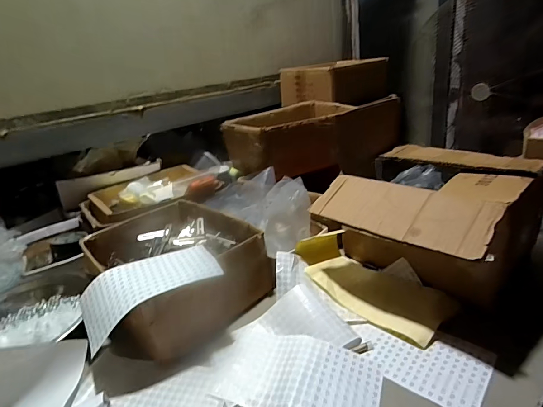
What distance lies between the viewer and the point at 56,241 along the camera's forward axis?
2.791 feet

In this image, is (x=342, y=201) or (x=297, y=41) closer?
(x=342, y=201)

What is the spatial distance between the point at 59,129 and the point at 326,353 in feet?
2.644

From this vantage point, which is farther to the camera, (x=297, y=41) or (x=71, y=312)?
(x=297, y=41)

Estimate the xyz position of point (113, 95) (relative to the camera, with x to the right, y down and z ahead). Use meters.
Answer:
(-0.412, -0.283, 0.898)

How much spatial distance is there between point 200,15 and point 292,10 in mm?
364

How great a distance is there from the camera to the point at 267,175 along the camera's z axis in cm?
76.4

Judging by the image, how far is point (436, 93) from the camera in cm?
207.0

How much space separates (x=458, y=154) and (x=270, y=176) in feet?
1.230

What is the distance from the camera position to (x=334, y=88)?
1.026m

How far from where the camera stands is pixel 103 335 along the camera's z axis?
481 mm

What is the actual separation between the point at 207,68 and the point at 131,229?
1.821 ft

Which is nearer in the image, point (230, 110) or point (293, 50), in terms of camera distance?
point (230, 110)

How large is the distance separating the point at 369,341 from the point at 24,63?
2.963ft

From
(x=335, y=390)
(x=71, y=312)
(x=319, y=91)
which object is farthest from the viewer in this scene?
(x=319, y=91)

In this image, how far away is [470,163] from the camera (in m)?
0.609

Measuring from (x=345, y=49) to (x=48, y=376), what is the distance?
4.536 ft

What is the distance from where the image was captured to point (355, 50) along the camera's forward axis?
1392 mm

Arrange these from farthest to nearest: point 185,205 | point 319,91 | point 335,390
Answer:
1. point 319,91
2. point 185,205
3. point 335,390

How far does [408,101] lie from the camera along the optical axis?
2210mm

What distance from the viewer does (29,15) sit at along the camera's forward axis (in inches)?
29.31

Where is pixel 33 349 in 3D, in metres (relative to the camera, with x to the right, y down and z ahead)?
(-0.342, 0.209, 0.494)

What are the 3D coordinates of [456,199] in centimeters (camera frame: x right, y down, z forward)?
(27.9, -0.6, 52.0)
